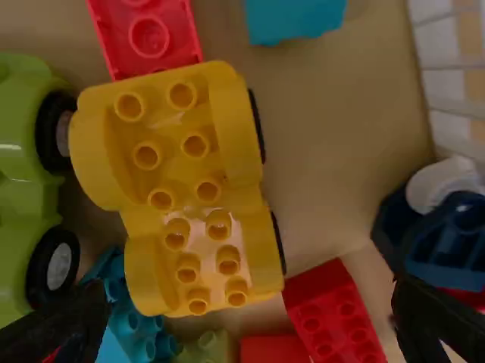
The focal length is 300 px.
Counting only the direction the gripper points, the teal block at (295, 17) is ahead of the jaw tips by four centimetres.
In the wrist camera image, the vertical offset of the teal block at (295, 17) from the gripper's pointing line is eight centimetres up.
Horizontally, the red block at (144, 34) is offset from the gripper to the left.
Looking through the camera, the red block at (144, 34) is about ten centimetres away.
For the arm to point straight at the red block at (144, 34), its up/down shift in the gripper's own frame is seven centimetres up.
The separation between the fingertips and the green car at (19, 197) measures eight centimetres.
